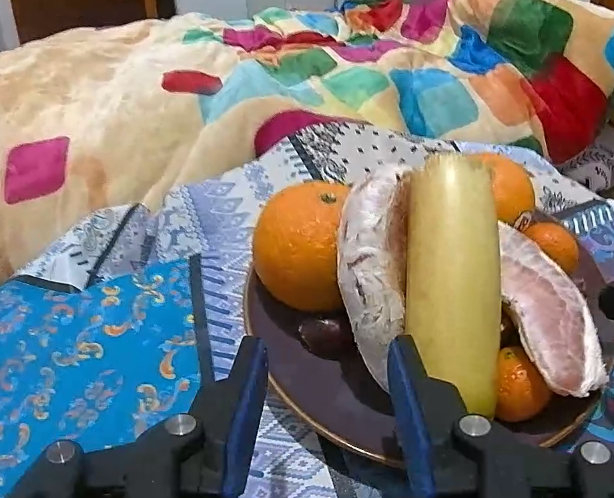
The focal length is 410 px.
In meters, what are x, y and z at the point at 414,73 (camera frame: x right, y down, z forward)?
(0.153, -0.255, 0.540)

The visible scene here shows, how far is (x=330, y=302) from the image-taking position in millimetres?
184

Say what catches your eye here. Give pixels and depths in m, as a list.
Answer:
- colourful quilt [261,81]: 0.452 m
- long yellow fruit [451,281]: 0.134 m
- plate [328,401]: 0.160 m
- patterned cloth [60,347]: 0.195 m

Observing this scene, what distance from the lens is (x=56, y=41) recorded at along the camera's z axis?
0.610 m

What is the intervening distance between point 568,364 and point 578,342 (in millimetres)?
15

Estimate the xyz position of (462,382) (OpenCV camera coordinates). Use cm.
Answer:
(5.0, 4.3, 12.0)

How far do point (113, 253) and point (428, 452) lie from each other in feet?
1.092

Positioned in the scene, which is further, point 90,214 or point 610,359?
point 90,214

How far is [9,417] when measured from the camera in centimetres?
16.4

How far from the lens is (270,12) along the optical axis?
909mm

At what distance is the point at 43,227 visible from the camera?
372 millimetres

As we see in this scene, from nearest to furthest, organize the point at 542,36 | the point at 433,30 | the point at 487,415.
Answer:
the point at 487,415, the point at 542,36, the point at 433,30

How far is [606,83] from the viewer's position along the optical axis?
0.443m

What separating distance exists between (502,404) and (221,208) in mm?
290

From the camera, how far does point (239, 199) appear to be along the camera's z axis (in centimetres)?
36.8

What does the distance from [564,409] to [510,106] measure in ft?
1.527

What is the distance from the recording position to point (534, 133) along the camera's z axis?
0.481m

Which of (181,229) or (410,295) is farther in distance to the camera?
(181,229)
